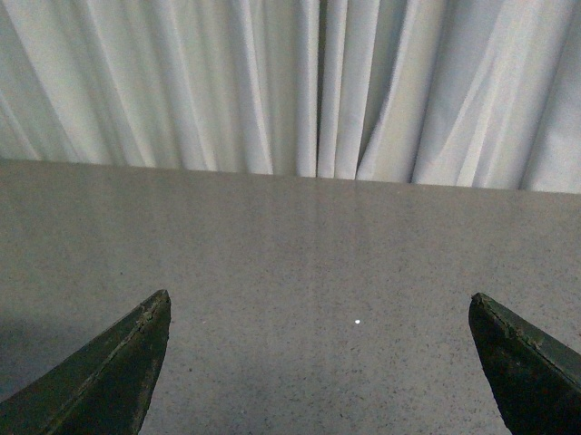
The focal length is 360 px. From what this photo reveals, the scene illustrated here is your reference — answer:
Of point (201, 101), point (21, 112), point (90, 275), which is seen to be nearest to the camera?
point (90, 275)

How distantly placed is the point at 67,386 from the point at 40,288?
1.597 feet

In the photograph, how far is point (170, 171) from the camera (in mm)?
754

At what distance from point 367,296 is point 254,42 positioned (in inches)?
17.07

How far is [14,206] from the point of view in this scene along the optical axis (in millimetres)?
639

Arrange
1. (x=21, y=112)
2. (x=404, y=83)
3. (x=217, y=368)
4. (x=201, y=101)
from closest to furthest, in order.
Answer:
(x=217, y=368)
(x=404, y=83)
(x=201, y=101)
(x=21, y=112)

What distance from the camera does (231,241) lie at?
53.6 cm

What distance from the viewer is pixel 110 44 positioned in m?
0.630

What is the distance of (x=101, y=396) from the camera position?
6.9cm

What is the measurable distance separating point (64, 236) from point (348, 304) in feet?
1.466

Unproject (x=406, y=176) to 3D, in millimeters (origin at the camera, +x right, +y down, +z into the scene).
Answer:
(215, -85, 672)

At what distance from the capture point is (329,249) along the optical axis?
50.9cm

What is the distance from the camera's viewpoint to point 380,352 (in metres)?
0.360

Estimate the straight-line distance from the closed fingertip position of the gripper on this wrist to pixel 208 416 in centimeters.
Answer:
27.1

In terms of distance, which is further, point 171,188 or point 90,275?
point 171,188

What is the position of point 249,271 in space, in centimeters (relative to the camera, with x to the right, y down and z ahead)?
(-5.5, 6.5, 47.6)

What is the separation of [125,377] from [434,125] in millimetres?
603

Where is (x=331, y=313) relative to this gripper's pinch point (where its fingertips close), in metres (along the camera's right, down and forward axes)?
(0.038, 0.081, 0.308)

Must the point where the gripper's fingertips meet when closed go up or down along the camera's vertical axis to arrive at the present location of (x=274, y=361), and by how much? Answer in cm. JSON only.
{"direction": "down", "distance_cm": 11.6}

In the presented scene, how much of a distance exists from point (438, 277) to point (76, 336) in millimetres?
426

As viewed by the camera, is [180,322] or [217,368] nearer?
[217,368]

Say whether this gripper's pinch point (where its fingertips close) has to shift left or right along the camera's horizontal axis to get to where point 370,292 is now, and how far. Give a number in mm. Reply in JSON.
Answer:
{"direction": "right", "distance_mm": 88}

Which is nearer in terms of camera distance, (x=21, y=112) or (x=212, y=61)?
(x=212, y=61)

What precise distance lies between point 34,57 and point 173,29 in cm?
28.3

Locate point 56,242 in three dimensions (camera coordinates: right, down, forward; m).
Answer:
(-0.354, 0.031, 0.543)

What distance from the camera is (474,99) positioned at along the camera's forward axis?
1.750 ft

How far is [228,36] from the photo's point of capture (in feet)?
1.966
